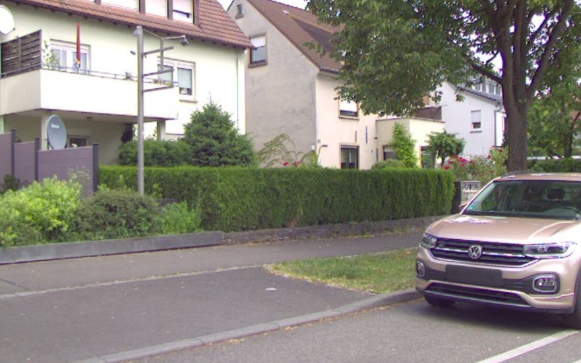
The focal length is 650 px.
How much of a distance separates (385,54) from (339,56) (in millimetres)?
2002

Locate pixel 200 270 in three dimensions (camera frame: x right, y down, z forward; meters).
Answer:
(-1.26, 1.19, 9.05)

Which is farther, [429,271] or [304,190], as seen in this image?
[304,190]

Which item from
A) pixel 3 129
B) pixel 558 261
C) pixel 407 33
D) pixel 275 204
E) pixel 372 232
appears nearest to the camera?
pixel 558 261

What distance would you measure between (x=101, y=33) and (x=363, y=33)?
12.8m

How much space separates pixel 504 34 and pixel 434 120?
2180 cm

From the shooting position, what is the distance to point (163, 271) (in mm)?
8933

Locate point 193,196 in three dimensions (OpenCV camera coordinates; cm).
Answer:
(-192, 29, 1273)

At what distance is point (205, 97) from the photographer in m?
25.7

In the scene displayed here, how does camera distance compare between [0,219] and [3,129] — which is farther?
[3,129]

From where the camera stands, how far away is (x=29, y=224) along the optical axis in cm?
989

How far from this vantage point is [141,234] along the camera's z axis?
11.1m

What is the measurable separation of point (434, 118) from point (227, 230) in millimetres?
27022

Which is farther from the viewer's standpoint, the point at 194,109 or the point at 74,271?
the point at 194,109

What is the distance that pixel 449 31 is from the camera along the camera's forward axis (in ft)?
49.6

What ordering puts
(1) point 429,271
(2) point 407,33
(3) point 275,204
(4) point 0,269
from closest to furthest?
(1) point 429,271, (4) point 0,269, (2) point 407,33, (3) point 275,204

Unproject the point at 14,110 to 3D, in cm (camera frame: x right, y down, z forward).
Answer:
(-807, -201, 1829)

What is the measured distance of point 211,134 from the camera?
20.1 metres

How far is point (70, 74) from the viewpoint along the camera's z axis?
1809 cm

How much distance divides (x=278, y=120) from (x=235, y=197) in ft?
71.3

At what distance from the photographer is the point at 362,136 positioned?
35.8 m

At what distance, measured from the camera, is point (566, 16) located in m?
15.5

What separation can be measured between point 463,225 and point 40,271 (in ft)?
17.7
